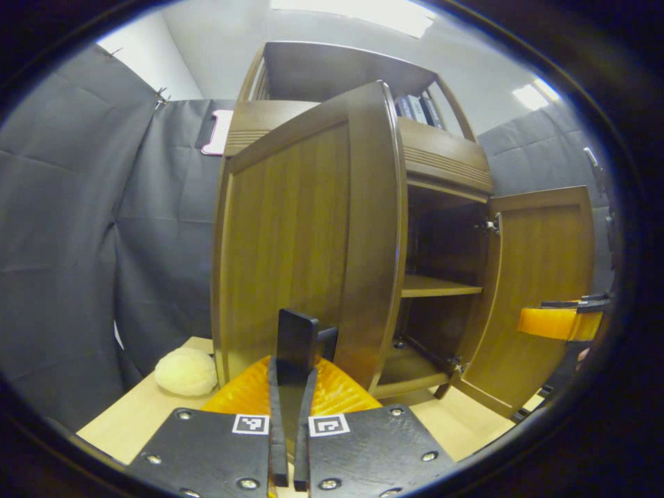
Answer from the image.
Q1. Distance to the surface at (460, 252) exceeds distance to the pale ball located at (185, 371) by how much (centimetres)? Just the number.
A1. 17.9

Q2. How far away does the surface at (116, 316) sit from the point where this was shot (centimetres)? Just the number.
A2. 56.5

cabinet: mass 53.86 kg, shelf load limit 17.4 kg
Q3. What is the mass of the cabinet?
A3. The cabinet has a mass of 53.86 kg.

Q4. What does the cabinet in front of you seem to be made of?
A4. It seems to be made of brown wood.

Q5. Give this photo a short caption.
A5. Robot gripper facing a brown cabinet

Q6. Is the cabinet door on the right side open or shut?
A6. The right-hand cabinet door is open.

